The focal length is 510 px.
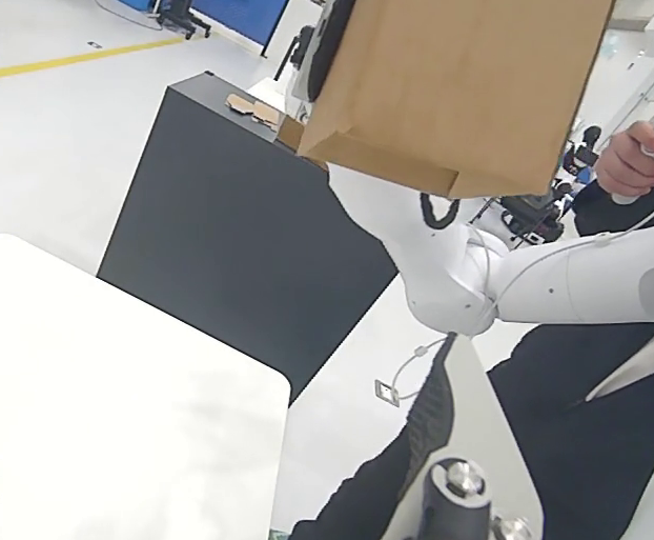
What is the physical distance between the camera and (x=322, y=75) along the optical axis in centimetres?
25.5

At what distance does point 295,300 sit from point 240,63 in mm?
5138

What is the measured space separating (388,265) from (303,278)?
0.212 metres

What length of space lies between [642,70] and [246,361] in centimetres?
759.5

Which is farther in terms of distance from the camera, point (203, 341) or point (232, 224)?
point (232, 224)

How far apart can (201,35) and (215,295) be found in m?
5.773

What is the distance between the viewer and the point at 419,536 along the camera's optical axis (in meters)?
0.083

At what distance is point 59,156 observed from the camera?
94.76 inches

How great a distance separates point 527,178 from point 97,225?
7.211ft

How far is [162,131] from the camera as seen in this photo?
1.220 meters

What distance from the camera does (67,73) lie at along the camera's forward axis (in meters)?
3.348

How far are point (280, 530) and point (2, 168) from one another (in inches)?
75.79

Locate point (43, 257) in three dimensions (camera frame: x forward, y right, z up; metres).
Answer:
(0.795, -0.485, 0.028)

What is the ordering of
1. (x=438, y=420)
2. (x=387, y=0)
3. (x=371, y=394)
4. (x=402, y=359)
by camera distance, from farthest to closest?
(x=402, y=359), (x=371, y=394), (x=387, y=0), (x=438, y=420)

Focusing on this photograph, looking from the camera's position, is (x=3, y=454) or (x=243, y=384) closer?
(x=3, y=454)

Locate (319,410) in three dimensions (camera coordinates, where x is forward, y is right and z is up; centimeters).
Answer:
(198.3, -2.4, -54.2)

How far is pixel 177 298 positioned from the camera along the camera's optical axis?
1.413 meters

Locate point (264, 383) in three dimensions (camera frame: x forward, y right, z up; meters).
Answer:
(0.858, -0.103, -0.194)

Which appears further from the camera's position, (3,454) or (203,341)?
(203,341)

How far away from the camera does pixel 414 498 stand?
0.090 m

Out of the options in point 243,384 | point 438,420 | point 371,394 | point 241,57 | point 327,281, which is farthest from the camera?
point 241,57

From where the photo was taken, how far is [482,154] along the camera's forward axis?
0.656 feet

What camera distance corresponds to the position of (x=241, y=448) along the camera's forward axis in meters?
0.716
